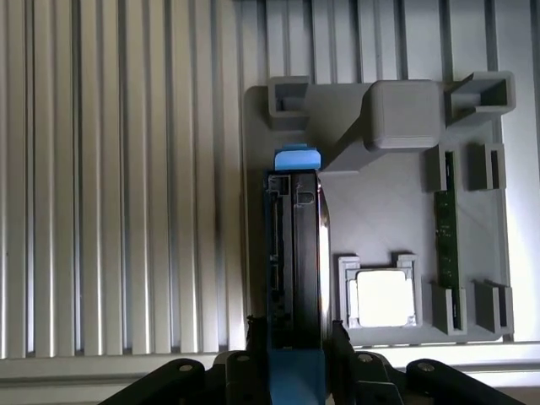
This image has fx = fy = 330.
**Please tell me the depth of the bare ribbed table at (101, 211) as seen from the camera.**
Approximately 0.275 m.

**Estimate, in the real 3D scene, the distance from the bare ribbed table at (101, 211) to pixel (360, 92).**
Approximately 0.237 m.

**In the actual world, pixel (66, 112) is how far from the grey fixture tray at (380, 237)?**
Approximately 0.282 m.

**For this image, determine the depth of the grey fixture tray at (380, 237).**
Approximately 0.269 m.

